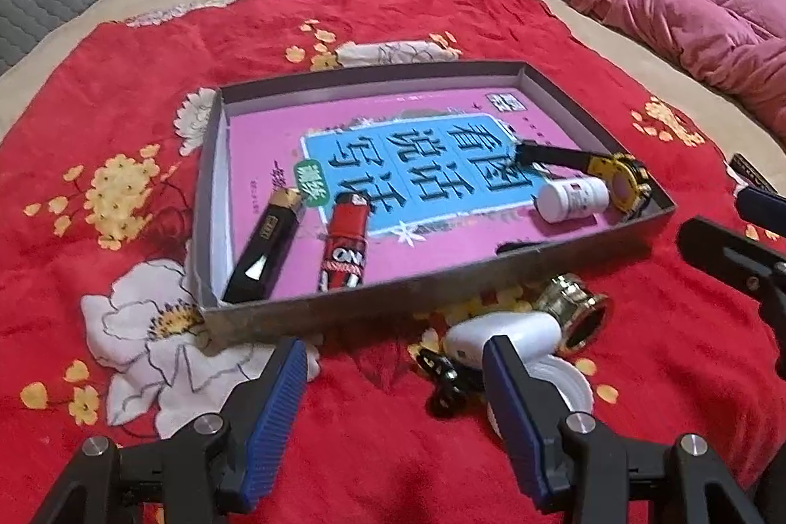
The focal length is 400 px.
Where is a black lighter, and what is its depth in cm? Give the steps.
Position in the image: (264, 247)
Opposite edges: (247, 241), (285, 259)
Apparent size = sqrt((285 - 247)^2 + (259 - 241)^2) = 42 px
Actual size: about 2.2 cm
Depth = focal length * actual size / apparent size = 400 * 2.2 / 42 = 21.0 cm
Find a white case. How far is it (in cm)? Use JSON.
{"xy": [523, 332], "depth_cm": 16.8}
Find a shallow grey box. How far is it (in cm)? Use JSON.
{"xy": [335, 299], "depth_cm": 18.0}
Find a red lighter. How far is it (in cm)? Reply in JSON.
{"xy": [345, 249], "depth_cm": 21.7}
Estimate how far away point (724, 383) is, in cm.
17.9
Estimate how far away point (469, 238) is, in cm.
24.3
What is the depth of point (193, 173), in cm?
26.5
